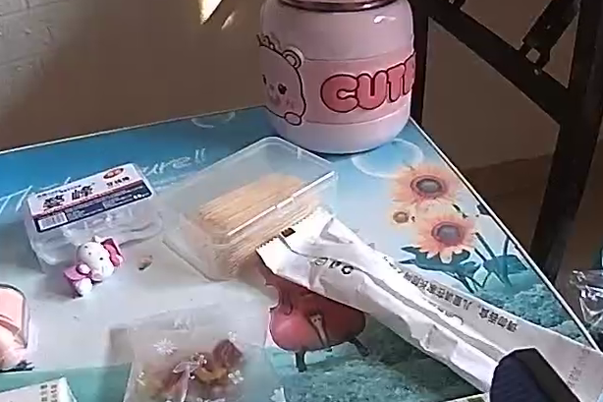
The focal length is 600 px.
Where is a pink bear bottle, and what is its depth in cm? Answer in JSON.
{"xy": [336, 42], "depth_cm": 35.5}
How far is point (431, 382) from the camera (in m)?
0.24
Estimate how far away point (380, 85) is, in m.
0.37
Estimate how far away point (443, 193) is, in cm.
35.8
